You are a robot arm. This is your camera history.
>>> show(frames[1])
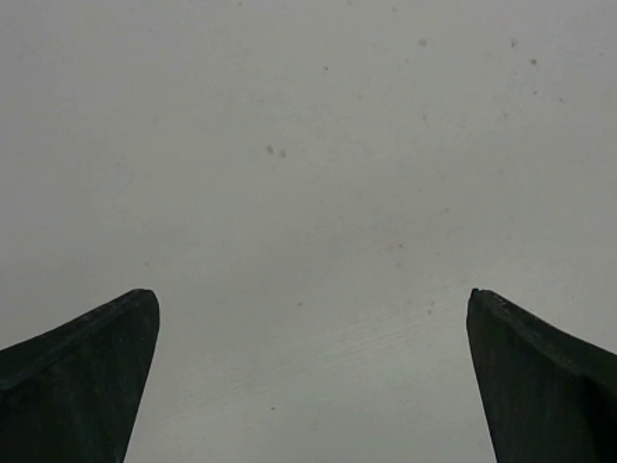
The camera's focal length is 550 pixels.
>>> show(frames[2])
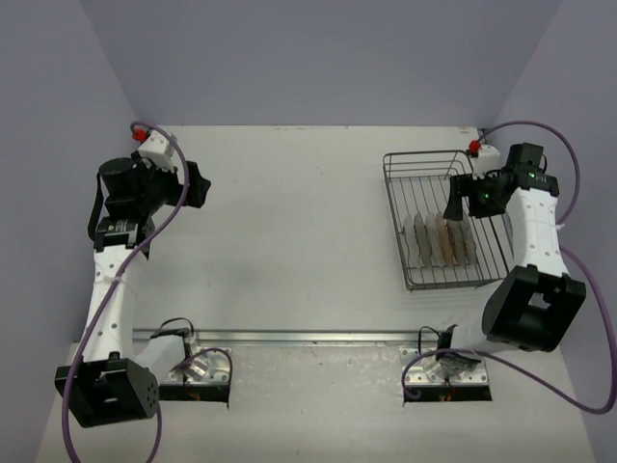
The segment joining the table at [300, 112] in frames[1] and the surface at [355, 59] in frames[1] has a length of 0.077 meters.
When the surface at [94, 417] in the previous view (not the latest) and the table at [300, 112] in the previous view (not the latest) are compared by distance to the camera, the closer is the surface at [94, 417] in the previous view (not the latest).
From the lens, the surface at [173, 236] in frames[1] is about 0.438 meters away.
